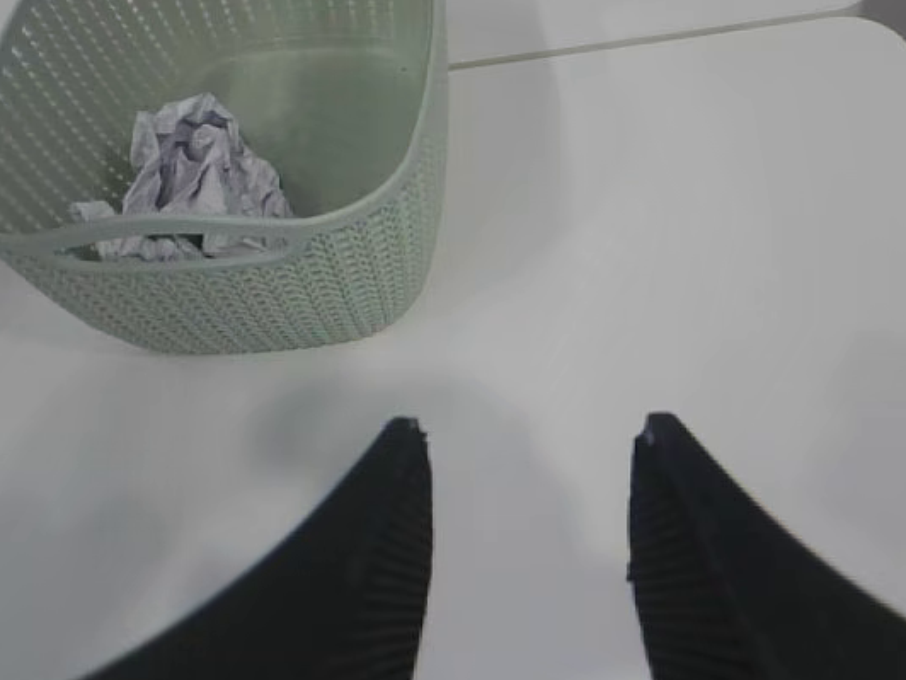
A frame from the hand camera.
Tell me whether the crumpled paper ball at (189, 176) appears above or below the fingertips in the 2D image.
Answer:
above
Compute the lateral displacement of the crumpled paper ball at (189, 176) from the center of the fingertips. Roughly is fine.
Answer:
left by 5 inches
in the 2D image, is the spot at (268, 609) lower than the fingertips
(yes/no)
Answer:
yes
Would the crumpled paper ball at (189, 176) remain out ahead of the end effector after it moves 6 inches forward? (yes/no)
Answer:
yes
